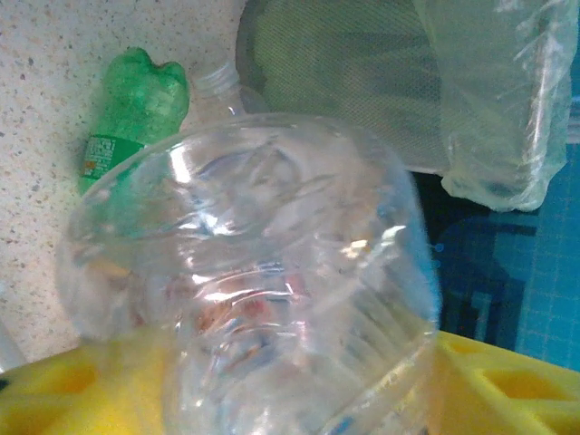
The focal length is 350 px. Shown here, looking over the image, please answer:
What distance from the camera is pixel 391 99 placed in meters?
0.301

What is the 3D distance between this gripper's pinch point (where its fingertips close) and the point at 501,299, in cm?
73.5

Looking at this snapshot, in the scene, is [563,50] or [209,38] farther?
[209,38]

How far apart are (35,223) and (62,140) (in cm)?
6.2

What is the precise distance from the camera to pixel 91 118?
0.879 ft

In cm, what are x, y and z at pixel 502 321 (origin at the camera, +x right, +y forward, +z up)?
(41.2, 67.7, -20.2)

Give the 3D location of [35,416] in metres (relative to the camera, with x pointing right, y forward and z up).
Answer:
(-0.041, 0.057, -0.033)

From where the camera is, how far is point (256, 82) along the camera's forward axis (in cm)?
37.9

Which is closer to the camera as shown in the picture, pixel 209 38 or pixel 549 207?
pixel 209 38

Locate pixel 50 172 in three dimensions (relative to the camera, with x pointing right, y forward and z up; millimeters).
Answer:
(-171, 249, 32)

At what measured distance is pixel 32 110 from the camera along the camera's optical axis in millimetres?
235

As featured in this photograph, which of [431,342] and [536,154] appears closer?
[431,342]

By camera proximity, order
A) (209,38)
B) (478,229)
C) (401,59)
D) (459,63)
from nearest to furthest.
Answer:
(459,63)
(401,59)
(209,38)
(478,229)

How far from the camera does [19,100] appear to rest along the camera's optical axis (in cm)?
22.9

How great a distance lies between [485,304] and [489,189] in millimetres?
496

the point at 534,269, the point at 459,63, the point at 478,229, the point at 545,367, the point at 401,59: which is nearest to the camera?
the point at 545,367

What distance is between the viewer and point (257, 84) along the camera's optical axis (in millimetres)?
379

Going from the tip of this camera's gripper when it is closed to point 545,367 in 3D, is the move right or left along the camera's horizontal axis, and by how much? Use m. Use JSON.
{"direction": "right", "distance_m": 0.048}

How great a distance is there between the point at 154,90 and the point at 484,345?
253 millimetres

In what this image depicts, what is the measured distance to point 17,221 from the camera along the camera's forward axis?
0.237m

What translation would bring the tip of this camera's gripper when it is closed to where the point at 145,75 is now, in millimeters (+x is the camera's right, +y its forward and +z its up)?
(-103, 155, 134)

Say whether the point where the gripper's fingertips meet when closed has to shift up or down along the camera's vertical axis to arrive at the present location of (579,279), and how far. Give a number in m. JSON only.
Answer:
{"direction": "down", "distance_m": 0.079}

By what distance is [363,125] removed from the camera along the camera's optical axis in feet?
1.094

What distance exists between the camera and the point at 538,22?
0.204 m

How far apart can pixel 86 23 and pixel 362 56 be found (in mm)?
216

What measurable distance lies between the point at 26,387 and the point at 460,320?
0.784 meters

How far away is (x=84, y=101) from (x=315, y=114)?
20.4 cm
